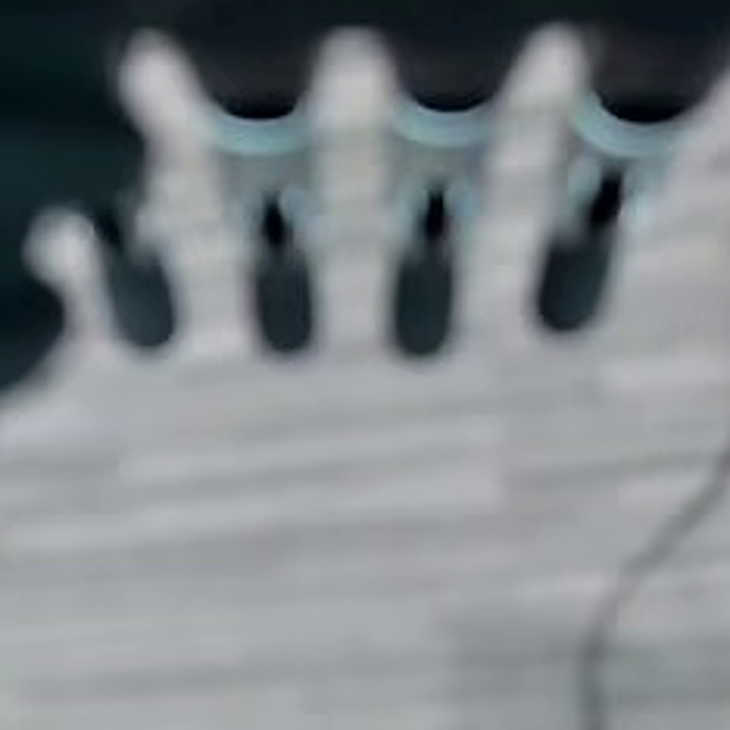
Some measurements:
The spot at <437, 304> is 49.0cm above the floor.
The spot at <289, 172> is 52.2cm above the floor.
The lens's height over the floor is 60.5cm.
